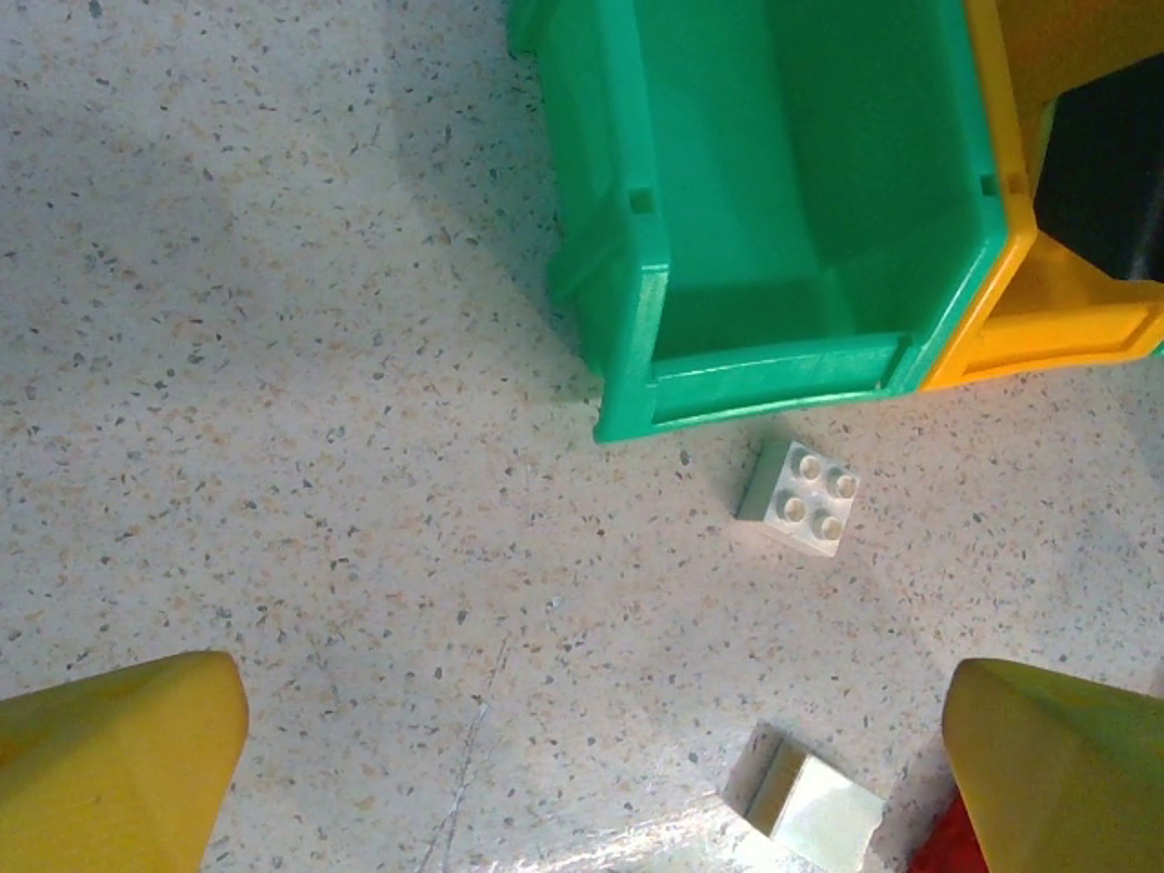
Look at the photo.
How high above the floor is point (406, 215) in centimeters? 0.0 cm.
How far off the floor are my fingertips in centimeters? 14.2 cm.
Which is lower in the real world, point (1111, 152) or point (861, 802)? Point (861, 802).
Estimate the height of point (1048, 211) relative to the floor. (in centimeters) 8.1 cm.
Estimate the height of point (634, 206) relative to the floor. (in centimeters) 7.7 cm.
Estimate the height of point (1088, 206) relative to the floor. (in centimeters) 9.3 cm.
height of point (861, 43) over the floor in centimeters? 4.9 cm.
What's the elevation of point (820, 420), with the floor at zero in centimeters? 0.0 cm.
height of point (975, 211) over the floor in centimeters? 7.8 cm.
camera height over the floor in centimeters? 23.3 cm.
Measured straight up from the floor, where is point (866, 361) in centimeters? 4.1 cm.
